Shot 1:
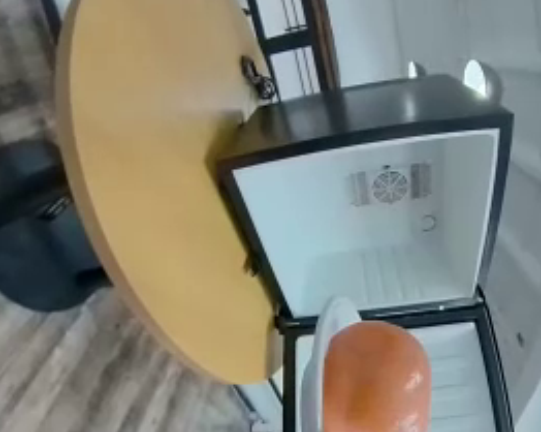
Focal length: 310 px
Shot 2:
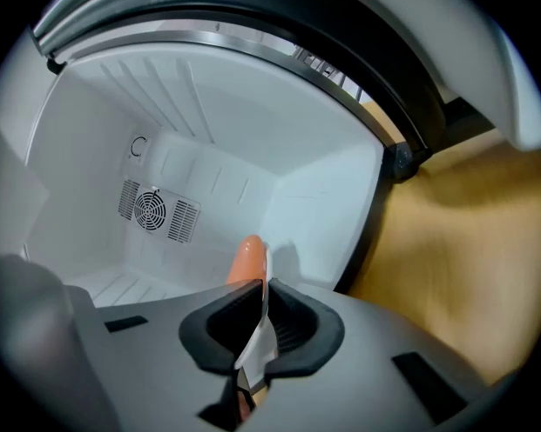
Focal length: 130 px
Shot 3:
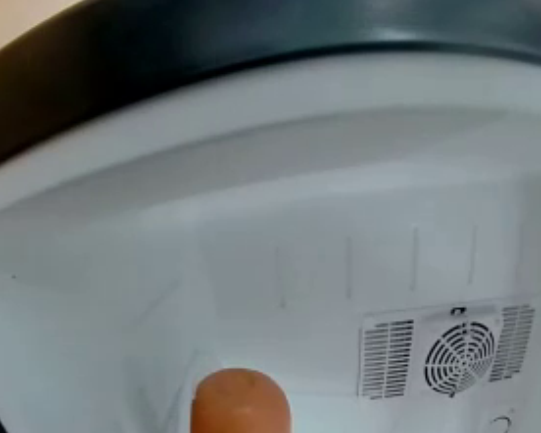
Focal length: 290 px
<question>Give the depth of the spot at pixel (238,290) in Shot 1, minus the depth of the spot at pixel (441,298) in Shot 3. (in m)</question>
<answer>0.295</answer>
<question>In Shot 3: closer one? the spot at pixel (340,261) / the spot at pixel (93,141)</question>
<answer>spot at pixel (93,141)</answer>
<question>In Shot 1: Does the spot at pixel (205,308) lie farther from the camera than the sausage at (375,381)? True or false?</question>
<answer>true</answer>
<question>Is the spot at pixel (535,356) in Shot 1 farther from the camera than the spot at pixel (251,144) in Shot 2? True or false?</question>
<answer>true</answer>
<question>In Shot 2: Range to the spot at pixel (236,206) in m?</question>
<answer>0.276</answer>
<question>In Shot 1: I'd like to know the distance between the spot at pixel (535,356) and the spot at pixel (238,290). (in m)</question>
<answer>2.371</answer>
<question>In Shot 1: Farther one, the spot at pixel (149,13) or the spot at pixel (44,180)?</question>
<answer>spot at pixel (44,180)</answer>
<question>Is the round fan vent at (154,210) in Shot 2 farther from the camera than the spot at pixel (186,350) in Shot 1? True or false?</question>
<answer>false</answer>
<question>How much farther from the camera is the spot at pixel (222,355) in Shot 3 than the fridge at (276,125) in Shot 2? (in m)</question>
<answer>0.148</answer>
